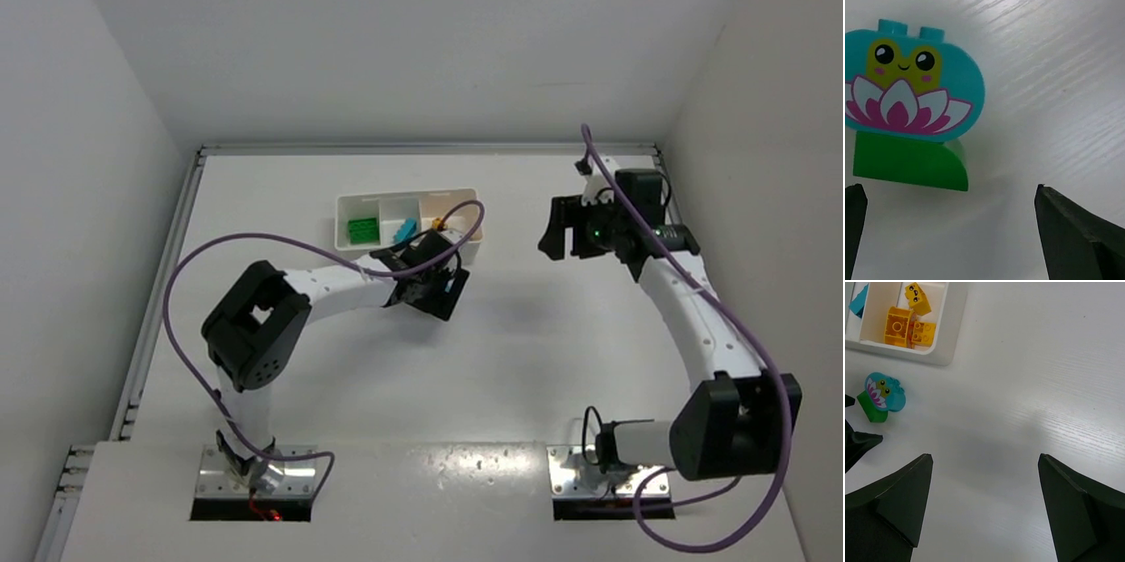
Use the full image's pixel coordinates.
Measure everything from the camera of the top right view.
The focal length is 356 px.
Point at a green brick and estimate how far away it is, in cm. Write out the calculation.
Pixel: (912, 163)
Edges: (854, 156), (965, 166)
Span in the image = √((965 − 854)² + (166 − 156)²) = 111 px
Actual span ≈ 4.5 cm
Distance from the camera = focal length × actual span ÷ span in the image = 356 × 4.5 ÷ 111 = 14.4 cm
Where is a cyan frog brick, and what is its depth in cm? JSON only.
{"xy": [901, 99], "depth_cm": 13.6}
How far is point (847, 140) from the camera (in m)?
0.172
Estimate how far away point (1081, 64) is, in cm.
16.4
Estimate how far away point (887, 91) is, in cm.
13.5
